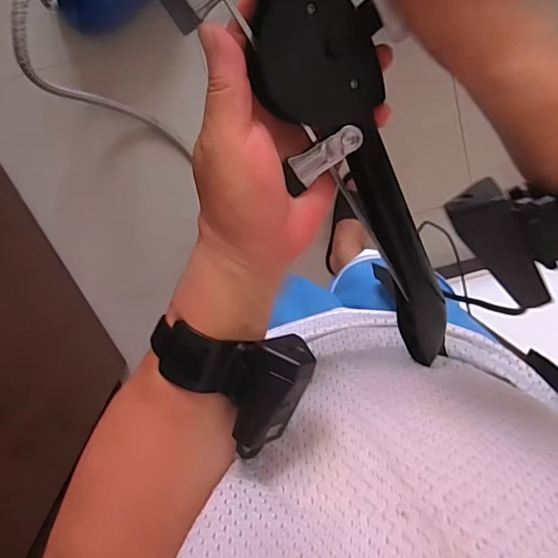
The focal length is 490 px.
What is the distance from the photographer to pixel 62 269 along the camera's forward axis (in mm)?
1298

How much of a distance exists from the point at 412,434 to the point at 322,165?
16.9cm

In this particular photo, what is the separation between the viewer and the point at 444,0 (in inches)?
9.17

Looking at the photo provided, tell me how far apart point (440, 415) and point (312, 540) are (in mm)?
113

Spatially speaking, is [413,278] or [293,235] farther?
[413,278]

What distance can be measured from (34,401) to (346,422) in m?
0.907

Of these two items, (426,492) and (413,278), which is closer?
(426,492)

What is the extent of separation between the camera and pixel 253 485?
31.4 cm

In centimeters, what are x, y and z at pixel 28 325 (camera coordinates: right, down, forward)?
(-57.1, 10.3, 109.7)

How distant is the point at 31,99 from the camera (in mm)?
1191

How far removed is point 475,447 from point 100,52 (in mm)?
1190

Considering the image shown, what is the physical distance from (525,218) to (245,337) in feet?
0.551

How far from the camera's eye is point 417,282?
0.347 meters

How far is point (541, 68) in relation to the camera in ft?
0.763

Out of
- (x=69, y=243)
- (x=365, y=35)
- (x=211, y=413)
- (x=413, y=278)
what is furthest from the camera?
(x=69, y=243)

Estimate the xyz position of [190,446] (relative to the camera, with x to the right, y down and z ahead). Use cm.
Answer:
(-5.6, 10.4, 31.1)

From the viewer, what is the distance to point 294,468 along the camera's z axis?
32.3 centimetres

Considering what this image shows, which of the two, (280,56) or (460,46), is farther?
(280,56)

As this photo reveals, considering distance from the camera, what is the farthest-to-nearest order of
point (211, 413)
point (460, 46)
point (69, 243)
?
1. point (69, 243)
2. point (211, 413)
3. point (460, 46)

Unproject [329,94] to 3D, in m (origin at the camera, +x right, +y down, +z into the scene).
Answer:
(0.028, -0.107, 0.280)

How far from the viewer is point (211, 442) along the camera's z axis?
0.316 meters

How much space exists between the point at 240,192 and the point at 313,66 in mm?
83

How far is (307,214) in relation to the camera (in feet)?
1.004
